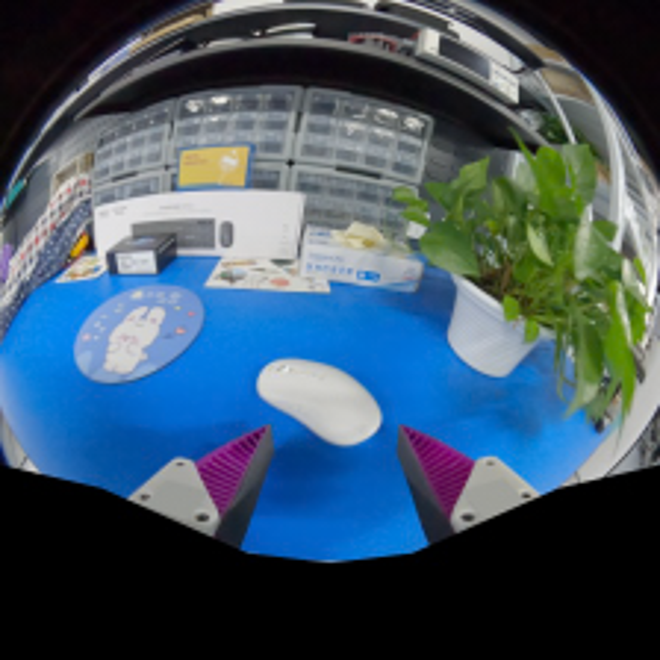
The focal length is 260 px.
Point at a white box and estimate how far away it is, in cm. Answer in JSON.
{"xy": [322, 254], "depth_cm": 42.2}
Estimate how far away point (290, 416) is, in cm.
22.2
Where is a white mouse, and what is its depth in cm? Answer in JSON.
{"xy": [325, 399], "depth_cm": 21.4}
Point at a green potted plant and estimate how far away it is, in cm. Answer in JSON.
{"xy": [525, 257], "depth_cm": 22.0}
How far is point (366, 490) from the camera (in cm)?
17.3
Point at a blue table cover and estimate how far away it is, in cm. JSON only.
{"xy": [319, 499], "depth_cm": 16.3}
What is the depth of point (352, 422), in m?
0.207
